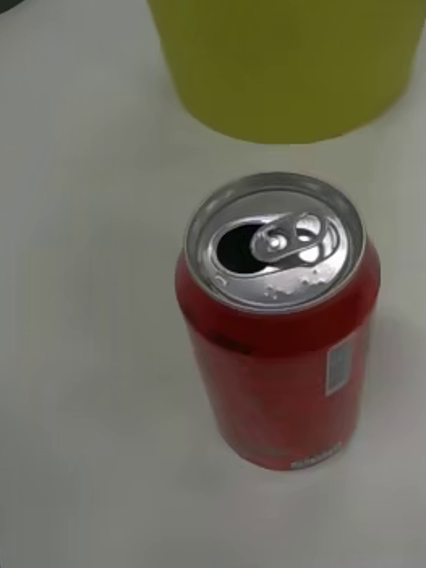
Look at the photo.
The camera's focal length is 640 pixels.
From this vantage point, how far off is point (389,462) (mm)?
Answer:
269
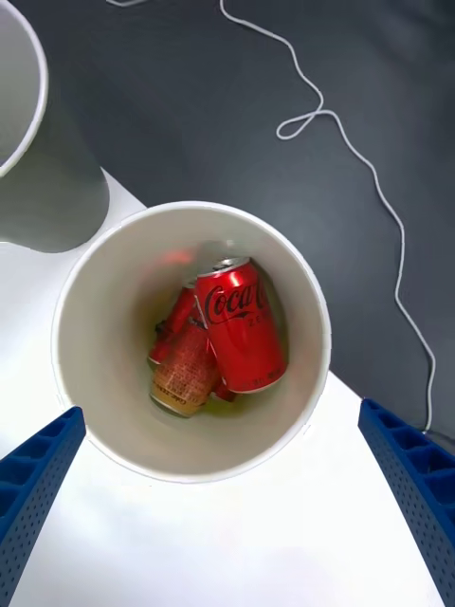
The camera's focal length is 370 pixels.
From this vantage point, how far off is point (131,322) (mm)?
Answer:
417
